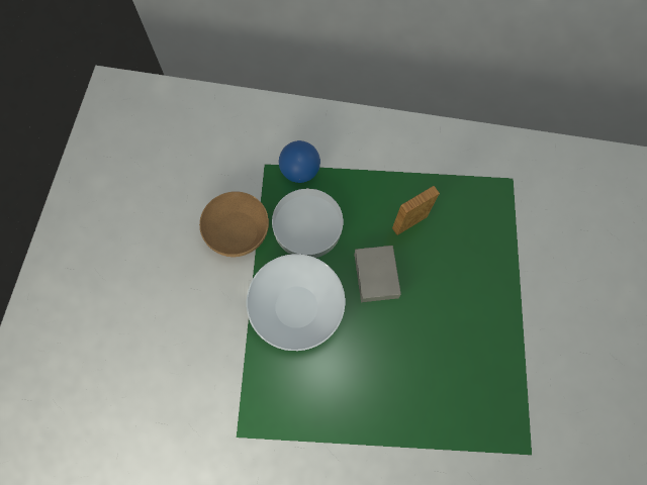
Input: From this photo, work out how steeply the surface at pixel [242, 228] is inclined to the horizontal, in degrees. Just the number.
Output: 0
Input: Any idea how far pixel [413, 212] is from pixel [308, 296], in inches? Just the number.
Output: 8
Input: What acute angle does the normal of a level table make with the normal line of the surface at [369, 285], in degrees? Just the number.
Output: 0
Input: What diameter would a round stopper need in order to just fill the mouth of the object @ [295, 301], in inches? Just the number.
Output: 5
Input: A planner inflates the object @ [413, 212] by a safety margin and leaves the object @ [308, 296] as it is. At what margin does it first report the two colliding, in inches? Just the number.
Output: 5
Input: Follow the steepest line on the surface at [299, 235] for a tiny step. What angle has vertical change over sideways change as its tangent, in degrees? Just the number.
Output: 0
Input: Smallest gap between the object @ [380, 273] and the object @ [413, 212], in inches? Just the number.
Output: 1
